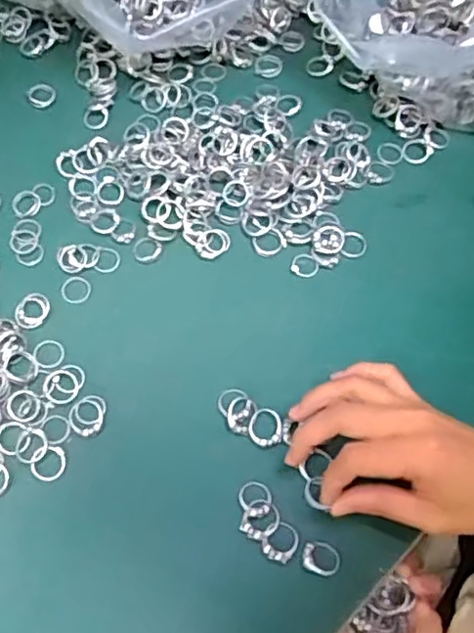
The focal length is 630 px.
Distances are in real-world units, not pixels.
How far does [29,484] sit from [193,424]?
10.7cm

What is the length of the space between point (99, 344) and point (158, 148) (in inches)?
6.46

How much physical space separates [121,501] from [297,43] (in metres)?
0.416

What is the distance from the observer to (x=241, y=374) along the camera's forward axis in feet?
1.370

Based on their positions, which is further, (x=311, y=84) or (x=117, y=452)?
(x=311, y=84)

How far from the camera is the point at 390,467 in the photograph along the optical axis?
1.113 ft

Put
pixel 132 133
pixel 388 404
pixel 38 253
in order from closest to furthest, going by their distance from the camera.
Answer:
pixel 388 404 → pixel 38 253 → pixel 132 133

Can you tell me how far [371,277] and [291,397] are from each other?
114 mm

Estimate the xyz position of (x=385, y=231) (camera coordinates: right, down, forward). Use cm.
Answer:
(10.8, -6.2, 48.0)

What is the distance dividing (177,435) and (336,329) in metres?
0.132

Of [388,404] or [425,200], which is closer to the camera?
[388,404]

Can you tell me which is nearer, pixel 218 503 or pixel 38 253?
pixel 218 503

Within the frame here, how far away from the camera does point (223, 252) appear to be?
0.460m

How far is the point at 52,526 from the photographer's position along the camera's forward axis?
36.7cm

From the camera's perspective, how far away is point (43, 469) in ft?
1.236

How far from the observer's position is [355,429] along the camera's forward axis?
0.354 metres

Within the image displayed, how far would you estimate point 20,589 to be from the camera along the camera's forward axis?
352mm

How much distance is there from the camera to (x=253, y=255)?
462 mm

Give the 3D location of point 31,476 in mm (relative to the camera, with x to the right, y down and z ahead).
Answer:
(-126, 98, 375)

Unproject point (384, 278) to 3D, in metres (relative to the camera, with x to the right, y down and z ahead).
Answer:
(0.103, -0.027, 0.463)

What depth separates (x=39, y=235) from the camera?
45.2 centimetres

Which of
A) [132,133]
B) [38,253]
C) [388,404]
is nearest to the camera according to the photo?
[388,404]

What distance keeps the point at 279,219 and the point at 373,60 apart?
5.36 inches
